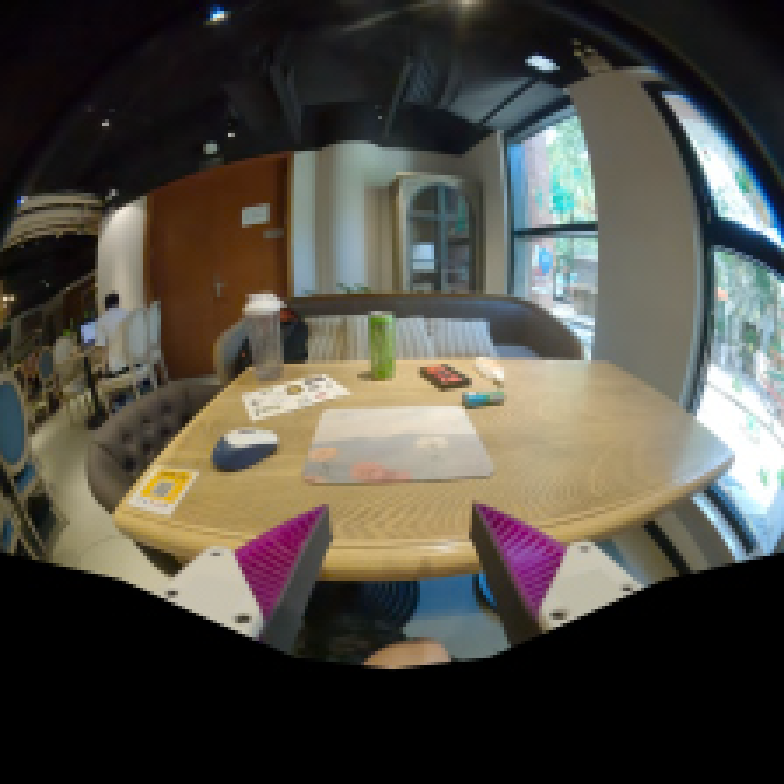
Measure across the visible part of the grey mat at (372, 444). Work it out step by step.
Real span ≈ 25.7 cm
Edges: (313, 444), (481, 444)
Span in pixels = 481 - 313 = 168 px
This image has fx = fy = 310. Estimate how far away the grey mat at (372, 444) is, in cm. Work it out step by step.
Distance from the camera = focal length × real span / span in pixels = 310 × 25.7 / 168 = 47.4 cm
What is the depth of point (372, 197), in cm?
271.5
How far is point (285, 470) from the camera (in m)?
0.398
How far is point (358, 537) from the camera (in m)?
0.293
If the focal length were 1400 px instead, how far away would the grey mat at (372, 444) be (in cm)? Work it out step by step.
Distance from the camera = focal length × real span / span in pixels = 1400 × 25.7 / 168 = 214.2 cm
